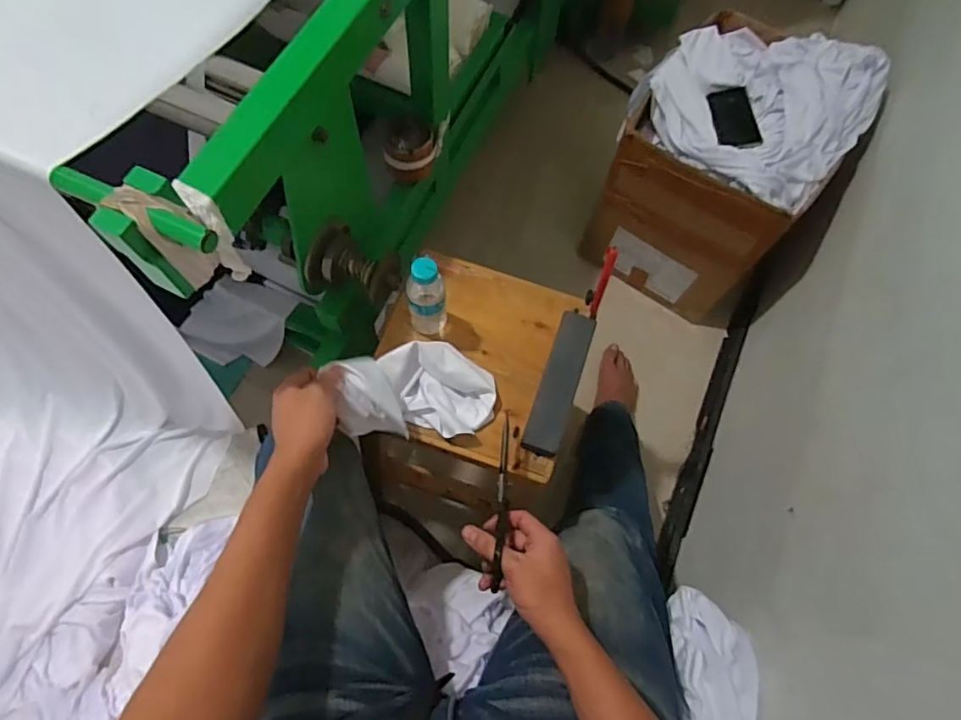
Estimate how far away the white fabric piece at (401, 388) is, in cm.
70.3
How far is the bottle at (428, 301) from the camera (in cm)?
72.6
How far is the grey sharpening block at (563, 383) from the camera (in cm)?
74.7
